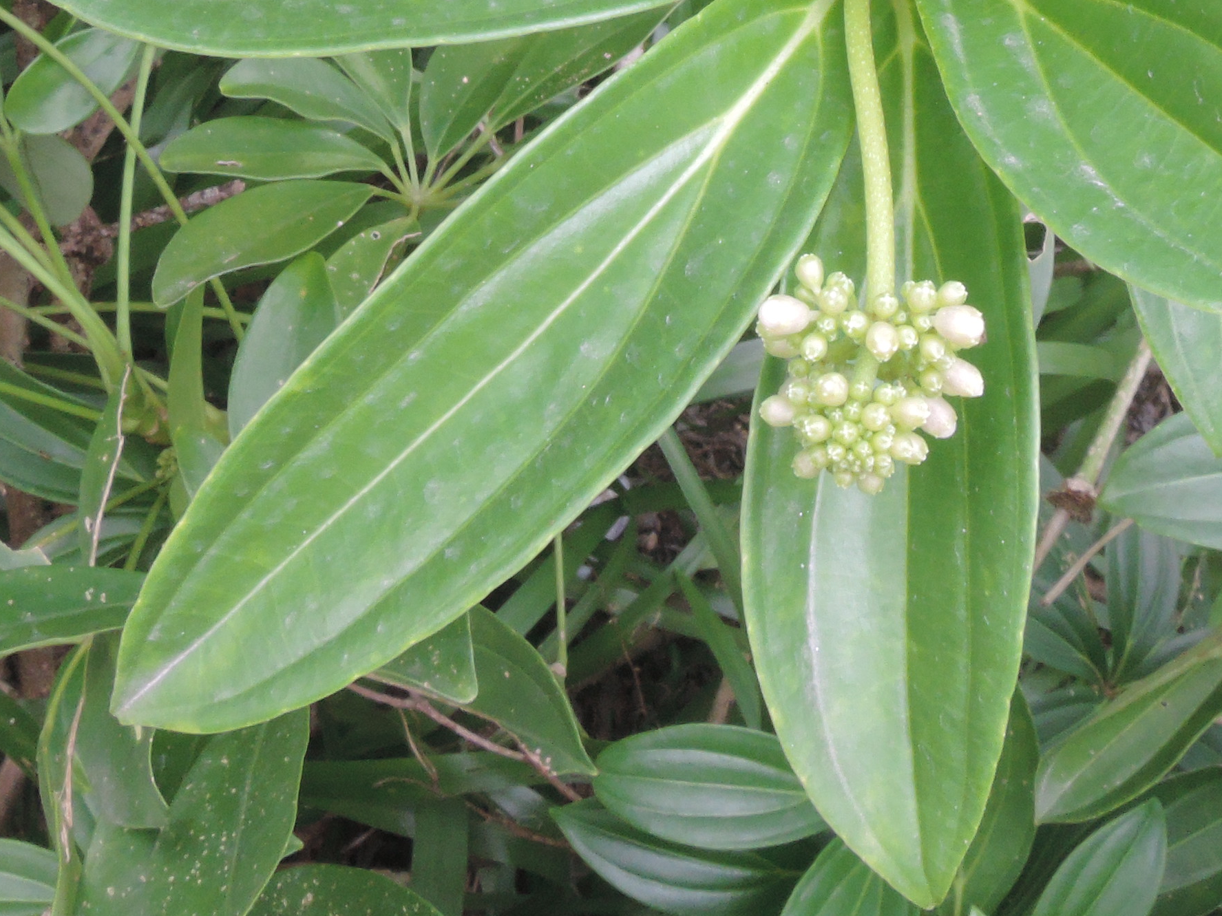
Let's figure out how wide the cluster of white flower buds at (868, 371) is.
A: 0.035 m
B: 0.016 m
Answer: A: 0.035 m
Depth estimate for the cluster of white flower buds at (868, 371), please.
A: 0.248 m
B: 0.388 m
Answer: A: 0.248 m
The green stem at (871, 124) — depth?
A: 0.052 m
B: 0.149 m
C: 0.088 m
D: 0.251 m
Answer: D: 0.251 m
